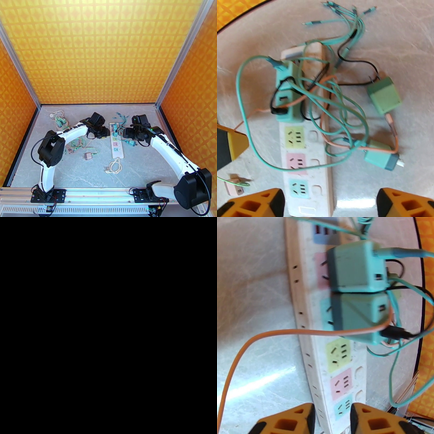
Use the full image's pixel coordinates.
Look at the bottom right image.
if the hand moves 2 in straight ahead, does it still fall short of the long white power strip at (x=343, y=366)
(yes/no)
yes
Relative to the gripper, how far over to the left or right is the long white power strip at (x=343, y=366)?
right by 1.3 cm
